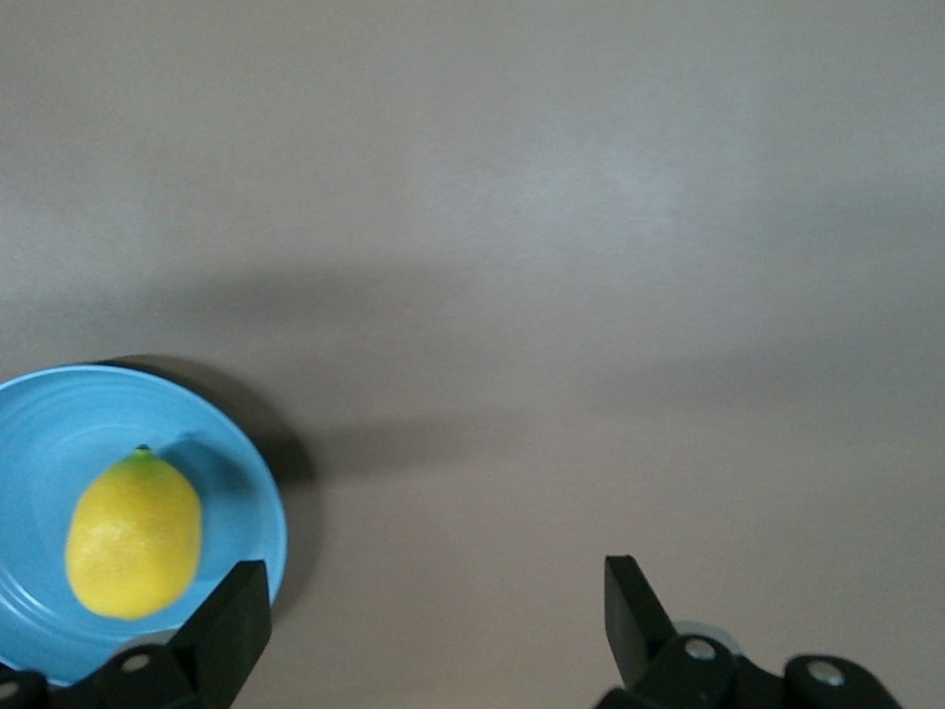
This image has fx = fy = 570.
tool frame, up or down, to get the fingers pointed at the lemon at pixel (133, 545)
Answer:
down
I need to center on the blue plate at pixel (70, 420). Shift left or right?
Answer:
left
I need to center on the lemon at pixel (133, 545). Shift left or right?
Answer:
left
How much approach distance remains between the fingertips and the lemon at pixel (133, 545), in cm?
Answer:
11.8
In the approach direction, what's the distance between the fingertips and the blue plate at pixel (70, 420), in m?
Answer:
0.162
